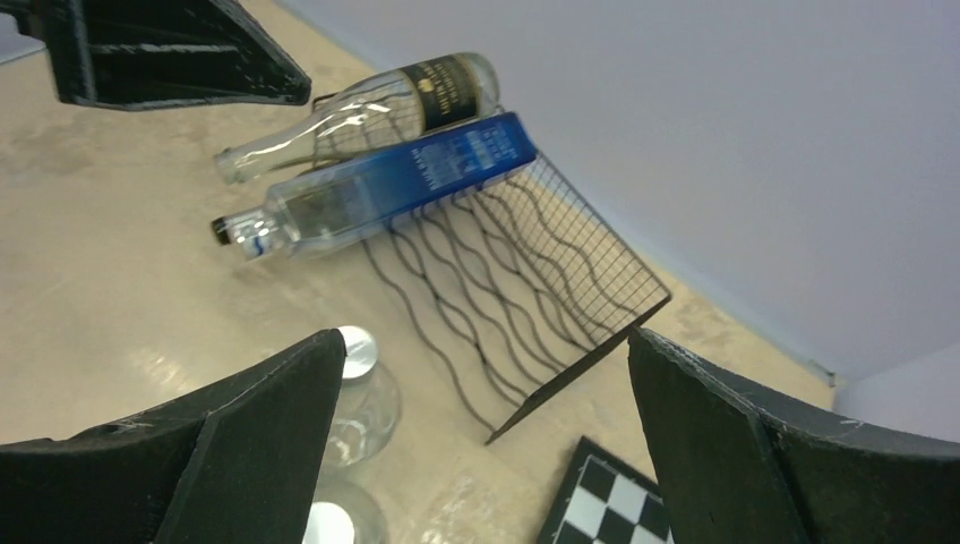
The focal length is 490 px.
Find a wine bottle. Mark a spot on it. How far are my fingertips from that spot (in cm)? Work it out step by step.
Where the fingertips would meet: at (482, 365), depth ≈ 14.8 cm
Wine bottle: at (438, 93), depth ≈ 50.5 cm
Forward = object depth - fingertip depth = 50.5 - 14.8 = 35.7 cm
Right of the fingertips ≈ -5.0 cm
Down from the fingertips ≈ -21.6 cm
Straight-line distance = sqrt(forward^2 + right^2 + down^2) = sqrt(35.7^2 + (-5.0)^2 + (-21.6)^2) = 42.0 cm
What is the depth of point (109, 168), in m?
0.556
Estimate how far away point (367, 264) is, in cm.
58.7
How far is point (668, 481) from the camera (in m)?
0.123
